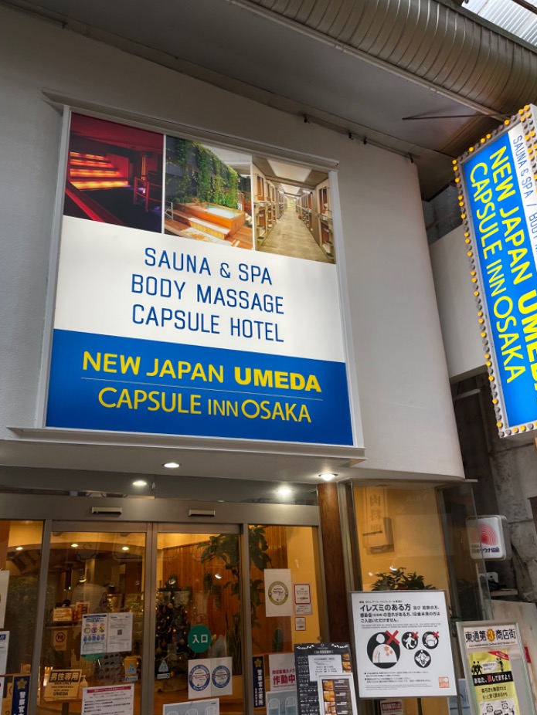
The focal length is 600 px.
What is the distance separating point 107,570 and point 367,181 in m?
4.32

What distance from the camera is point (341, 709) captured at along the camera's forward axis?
175 inches

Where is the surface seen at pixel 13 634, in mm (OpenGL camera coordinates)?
(-1842, -2001, -4260)

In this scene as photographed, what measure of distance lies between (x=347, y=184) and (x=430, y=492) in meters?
3.01

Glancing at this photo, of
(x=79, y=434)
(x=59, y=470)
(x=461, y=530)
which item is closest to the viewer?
(x=79, y=434)

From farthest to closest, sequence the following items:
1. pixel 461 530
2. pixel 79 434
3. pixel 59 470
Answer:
pixel 461 530 → pixel 59 470 → pixel 79 434

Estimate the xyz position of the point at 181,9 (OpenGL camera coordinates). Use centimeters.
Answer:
(-70, 281, -484)

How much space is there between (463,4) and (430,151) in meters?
1.56

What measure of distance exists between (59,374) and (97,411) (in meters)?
0.34

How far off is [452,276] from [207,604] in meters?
3.92

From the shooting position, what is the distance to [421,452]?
5.14 m

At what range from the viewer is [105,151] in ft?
14.9

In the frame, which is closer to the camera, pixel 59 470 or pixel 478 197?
pixel 59 470

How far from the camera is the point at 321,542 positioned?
18.0 feet

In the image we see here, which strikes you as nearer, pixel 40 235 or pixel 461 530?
pixel 40 235

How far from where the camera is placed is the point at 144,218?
4486mm

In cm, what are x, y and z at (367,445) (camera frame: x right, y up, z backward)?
(81, -72, -491)

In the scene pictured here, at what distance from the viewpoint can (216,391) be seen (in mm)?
4244

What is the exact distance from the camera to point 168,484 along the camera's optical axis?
5.01 m

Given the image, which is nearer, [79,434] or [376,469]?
[79,434]

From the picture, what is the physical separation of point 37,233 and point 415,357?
334 cm

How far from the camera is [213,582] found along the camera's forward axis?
5.06 metres

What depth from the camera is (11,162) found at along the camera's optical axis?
4.22 m
